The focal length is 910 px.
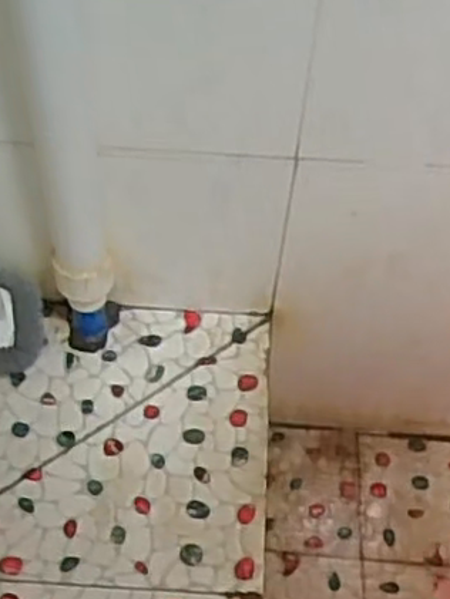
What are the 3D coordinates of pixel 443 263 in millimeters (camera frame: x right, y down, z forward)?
(201, -32, 865)

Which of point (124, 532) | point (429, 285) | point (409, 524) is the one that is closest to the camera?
point (124, 532)

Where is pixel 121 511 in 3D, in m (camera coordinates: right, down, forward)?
(-0.091, 0.189, 0.790)

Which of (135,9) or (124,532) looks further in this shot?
(124,532)

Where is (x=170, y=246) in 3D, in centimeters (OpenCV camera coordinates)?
(-5.2, -4.9, 85.4)

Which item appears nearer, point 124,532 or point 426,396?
point 124,532

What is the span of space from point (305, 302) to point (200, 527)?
0.257 m

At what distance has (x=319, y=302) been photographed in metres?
0.913

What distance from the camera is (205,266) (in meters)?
0.877

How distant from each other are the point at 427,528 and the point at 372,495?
0.229 feet

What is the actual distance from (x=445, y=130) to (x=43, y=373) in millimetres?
424

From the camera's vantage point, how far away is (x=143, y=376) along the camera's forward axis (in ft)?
2.883

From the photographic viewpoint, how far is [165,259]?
86.8 cm

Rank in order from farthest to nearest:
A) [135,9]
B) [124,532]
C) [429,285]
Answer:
[429,285]
[124,532]
[135,9]

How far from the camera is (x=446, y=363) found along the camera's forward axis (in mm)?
985

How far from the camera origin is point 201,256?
866mm

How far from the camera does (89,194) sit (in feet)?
2.617

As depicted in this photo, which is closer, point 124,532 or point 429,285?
point 124,532

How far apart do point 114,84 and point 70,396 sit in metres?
0.312

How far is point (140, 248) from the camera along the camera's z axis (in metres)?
0.856

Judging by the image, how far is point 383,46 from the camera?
0.670 m

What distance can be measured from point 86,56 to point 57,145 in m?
0.103

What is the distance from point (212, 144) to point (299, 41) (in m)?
0.117
